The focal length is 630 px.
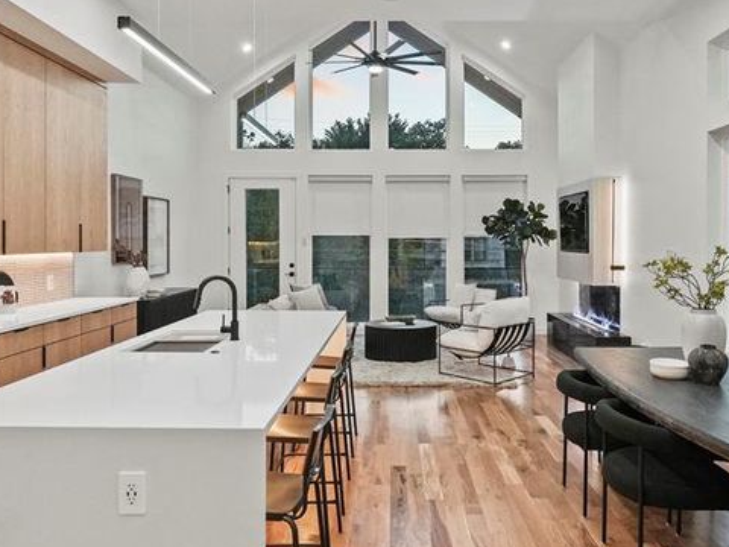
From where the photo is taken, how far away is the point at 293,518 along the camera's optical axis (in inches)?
82.3

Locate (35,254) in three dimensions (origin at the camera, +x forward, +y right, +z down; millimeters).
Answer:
(4920, -2480, -155)

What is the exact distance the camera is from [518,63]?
8183mm

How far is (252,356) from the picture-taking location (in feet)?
9.86

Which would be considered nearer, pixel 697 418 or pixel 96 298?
pixel 697 418

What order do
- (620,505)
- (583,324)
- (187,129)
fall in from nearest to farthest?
(620,505), (583,324), (187,129)

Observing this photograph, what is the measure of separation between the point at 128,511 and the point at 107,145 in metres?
4.76

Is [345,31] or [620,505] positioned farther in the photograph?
[345,31]

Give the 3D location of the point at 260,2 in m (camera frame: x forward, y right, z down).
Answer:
(5.74, -0.95, -2.50)

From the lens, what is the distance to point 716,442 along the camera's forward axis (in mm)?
2138

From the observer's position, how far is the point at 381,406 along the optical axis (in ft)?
17.9

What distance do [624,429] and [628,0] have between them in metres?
4.17

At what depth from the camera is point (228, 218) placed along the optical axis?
9.11 metres

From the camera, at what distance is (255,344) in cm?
336

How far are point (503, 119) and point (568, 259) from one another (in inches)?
100

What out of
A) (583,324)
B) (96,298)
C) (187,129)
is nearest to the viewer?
(96,298)

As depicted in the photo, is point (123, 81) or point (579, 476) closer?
point (579, 476)

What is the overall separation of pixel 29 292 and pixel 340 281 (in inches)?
179

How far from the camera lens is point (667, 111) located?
18.1ft

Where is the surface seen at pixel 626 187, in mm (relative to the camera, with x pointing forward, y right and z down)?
(6431, 2752, -905)

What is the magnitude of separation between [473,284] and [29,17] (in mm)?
5996

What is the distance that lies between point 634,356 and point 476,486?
1178mm

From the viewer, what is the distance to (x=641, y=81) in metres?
6.05
